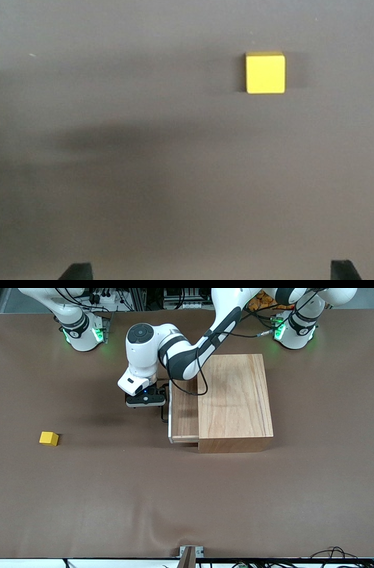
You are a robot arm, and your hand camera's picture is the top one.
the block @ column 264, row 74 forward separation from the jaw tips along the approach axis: 16 inches
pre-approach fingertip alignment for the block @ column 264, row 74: 2 inches to the right; 3 inches up
